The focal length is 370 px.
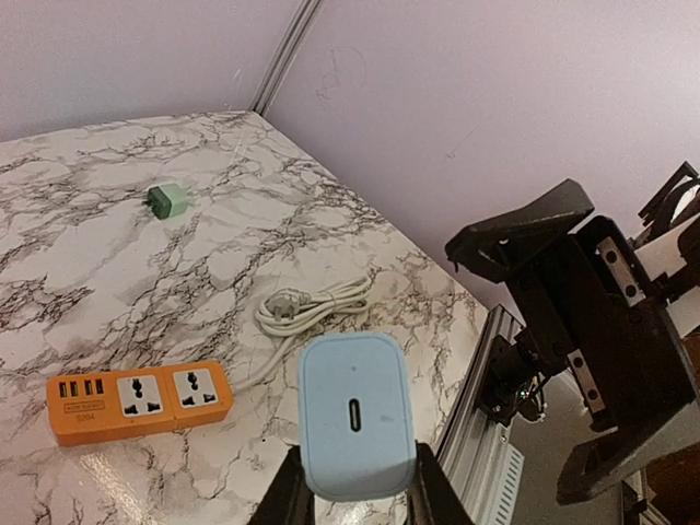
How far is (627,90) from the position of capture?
0.486 metres

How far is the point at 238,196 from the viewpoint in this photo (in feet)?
1.798

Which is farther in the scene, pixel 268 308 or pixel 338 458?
pixel 268 308

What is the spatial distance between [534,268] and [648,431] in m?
0.102

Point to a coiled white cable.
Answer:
[311, 306]

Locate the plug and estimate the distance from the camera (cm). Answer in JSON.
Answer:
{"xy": [356, 416], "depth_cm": 8.4}

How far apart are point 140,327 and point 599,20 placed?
32.89 inches

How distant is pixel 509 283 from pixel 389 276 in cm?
42.2

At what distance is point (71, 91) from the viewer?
1.347 ft

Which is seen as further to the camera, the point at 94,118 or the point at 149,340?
the point at 94,118

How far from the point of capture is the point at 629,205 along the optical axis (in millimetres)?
553

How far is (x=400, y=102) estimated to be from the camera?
69.4 centimetres

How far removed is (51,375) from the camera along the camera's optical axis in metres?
0.235

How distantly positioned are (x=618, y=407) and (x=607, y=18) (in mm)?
685

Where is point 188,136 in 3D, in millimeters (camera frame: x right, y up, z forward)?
(-305, 242, 594)

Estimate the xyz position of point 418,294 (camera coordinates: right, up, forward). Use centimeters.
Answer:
(10.4, -4.2, 61.9)

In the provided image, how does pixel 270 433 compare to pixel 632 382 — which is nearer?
pixel 632 382

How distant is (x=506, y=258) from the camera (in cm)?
17.4

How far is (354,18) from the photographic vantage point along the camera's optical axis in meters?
0.668
